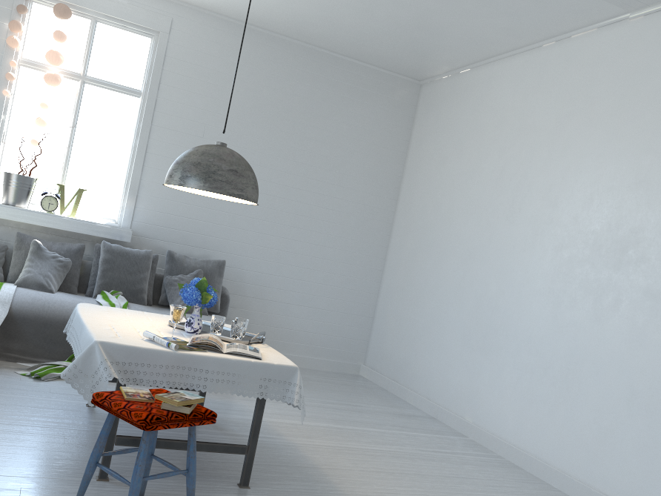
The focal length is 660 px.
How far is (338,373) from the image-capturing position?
7865mm

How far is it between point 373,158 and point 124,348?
204 inches

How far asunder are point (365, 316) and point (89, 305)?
13.9 feet

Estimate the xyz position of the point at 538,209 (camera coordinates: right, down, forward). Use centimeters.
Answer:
(180, -33, 573)

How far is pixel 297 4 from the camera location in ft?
20.9

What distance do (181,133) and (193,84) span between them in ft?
1.75

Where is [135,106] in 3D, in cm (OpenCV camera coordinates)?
(-206, -149, 694)

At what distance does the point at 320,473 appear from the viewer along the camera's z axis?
415 cm

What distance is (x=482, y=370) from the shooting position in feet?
19.7

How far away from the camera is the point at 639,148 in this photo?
486 cm

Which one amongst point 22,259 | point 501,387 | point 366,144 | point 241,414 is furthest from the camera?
point 366,144

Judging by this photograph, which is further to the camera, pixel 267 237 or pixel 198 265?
pixel 267 237

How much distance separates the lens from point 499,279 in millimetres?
6025

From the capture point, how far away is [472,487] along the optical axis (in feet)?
14.8

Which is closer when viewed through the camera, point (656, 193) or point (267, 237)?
point (656, 193)

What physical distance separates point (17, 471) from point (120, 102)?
4.55 m

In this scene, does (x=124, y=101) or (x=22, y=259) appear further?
(x=124, y=101)

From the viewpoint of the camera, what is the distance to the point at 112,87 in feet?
22.4

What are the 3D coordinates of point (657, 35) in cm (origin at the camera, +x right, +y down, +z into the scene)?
(241, -156, 491)

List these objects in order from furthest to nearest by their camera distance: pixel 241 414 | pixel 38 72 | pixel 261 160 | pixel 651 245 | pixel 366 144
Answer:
pixel 366 144 > pixel 261 160 > pixel 38 72 > pixel 241 414 > pixel 651 245

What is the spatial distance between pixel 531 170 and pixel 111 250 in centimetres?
400

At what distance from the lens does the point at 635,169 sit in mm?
4856

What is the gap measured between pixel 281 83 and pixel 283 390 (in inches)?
183
